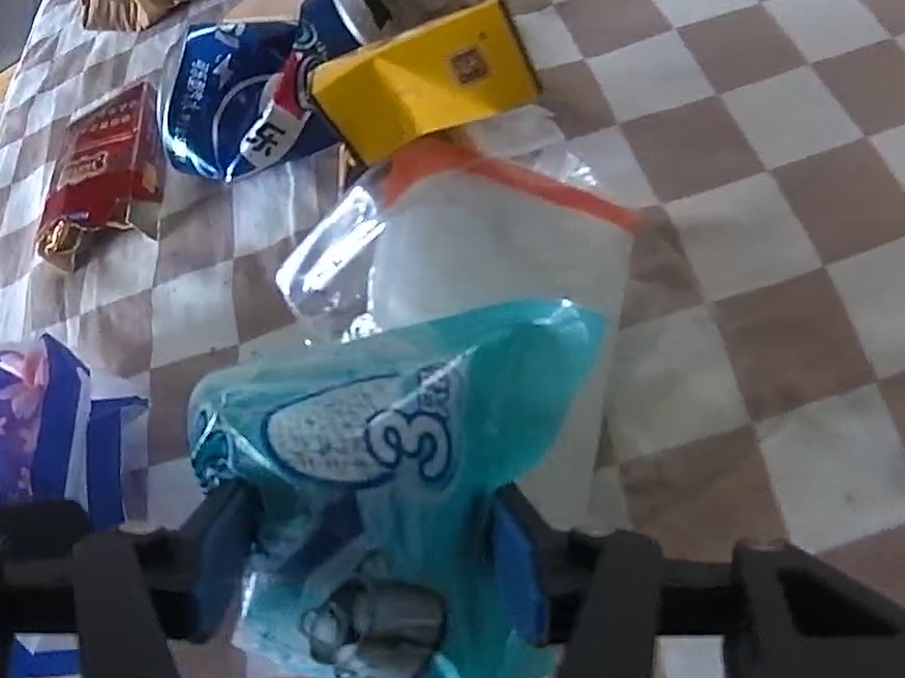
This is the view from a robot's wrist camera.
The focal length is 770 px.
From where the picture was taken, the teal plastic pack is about 0.127 m away.
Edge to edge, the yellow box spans 0.026 m.
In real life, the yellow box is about 0.052 m long.
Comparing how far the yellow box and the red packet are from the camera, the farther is the red packet.
